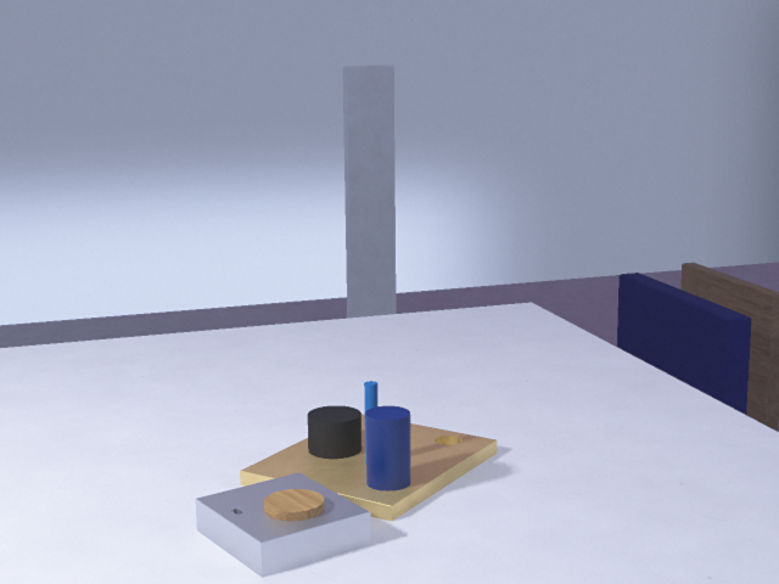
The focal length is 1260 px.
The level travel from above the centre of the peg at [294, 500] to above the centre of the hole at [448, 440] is 21 centimeters.
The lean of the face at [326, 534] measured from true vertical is 0 degrees.
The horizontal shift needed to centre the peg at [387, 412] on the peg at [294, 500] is 10 centimeters.
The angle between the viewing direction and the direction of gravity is 77 degrees.
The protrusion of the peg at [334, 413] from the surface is 3 centimeters.
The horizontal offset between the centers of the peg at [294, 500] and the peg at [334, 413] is 16 centimeters.
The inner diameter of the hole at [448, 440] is 2 centimeters.
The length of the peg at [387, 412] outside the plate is 6 centimeters.
